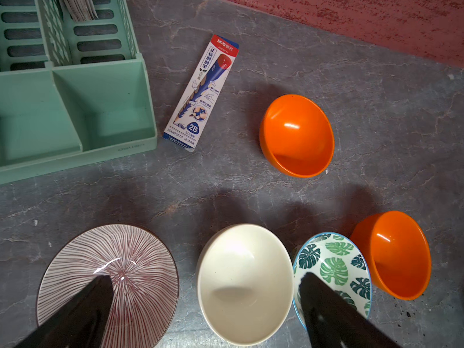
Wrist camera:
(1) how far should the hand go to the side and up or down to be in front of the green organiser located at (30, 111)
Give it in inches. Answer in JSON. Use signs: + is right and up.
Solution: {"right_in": -7.6, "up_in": 1.8}
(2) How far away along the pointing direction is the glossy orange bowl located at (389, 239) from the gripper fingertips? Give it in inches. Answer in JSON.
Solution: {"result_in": 6.7}
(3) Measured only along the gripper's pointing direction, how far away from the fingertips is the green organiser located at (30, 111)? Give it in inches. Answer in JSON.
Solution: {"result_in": 6.2}
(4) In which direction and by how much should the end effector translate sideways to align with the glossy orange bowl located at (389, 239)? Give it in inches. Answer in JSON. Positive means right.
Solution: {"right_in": 11.7}
